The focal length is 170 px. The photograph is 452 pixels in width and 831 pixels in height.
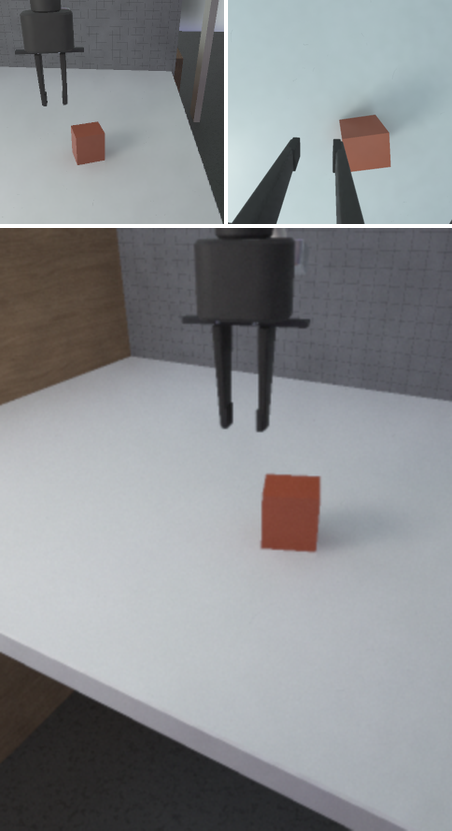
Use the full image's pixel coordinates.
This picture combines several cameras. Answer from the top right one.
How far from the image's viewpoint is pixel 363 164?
0.209 metres

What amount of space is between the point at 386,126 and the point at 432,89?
82 mm

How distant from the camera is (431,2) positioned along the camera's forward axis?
210mm

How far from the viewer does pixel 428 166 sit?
0.290 metres

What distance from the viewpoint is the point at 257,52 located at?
214 millimetres

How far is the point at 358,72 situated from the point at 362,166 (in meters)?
0.124

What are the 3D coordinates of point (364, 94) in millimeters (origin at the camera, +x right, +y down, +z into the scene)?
(34, -26, 242)

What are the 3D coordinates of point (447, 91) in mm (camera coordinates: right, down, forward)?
(152, -30, 249)

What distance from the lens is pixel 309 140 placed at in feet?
0.856

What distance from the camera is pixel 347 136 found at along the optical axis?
7.87 inches

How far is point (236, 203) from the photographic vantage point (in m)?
0.295

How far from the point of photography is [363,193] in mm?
302

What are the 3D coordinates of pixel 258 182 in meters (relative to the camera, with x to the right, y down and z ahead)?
(-0.142, 0.122, 0.282)

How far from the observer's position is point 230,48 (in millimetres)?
210
